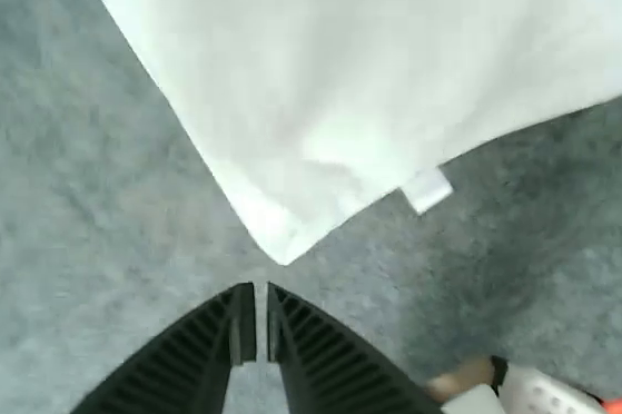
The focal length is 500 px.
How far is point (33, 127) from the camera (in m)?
0.177
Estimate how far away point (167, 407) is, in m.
0.089
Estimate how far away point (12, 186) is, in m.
0.187
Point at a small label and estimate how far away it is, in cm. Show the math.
Pixel: (430, 189)
Opposite edges: (409, 201), (444, 176)
Size in pixels = √((444 − 409)² + (201 − 176)²) = 43 px
Real size ≈ 1.6 cm
Depth = focal length × real size ÷ size in pixels = 500 × 1.6 ÷ 43 = 18.6 cm
